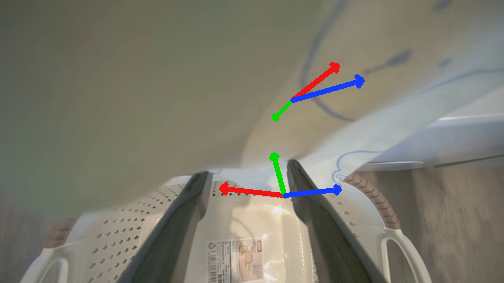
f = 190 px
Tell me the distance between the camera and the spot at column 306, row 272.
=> 26.2 cm
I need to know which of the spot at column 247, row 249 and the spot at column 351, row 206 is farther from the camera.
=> the spot at column 247, row 249
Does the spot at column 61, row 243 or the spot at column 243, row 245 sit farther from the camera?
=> the spot at column 243, row 245
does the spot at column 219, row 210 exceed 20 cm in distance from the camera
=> yes
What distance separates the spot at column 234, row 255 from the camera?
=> 27.3 cm
